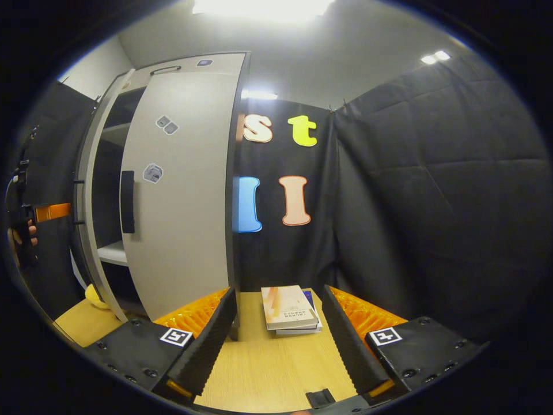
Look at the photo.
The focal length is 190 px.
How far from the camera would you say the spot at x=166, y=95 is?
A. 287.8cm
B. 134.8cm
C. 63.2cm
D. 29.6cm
D
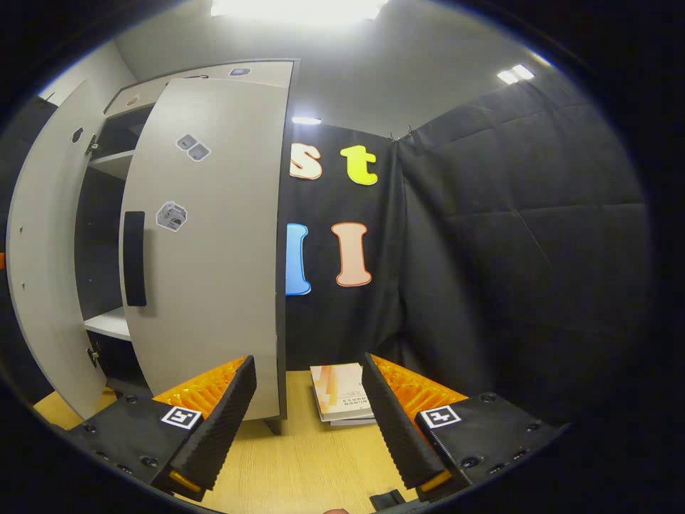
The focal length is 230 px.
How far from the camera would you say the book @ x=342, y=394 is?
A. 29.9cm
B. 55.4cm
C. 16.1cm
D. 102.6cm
B
